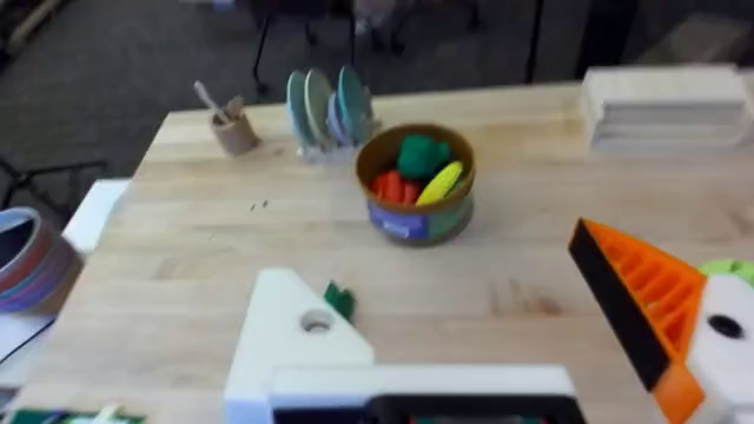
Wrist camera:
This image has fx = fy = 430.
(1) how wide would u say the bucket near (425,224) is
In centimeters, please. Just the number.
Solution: 13.4
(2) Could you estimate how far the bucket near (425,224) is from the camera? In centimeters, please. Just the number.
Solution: 48.3
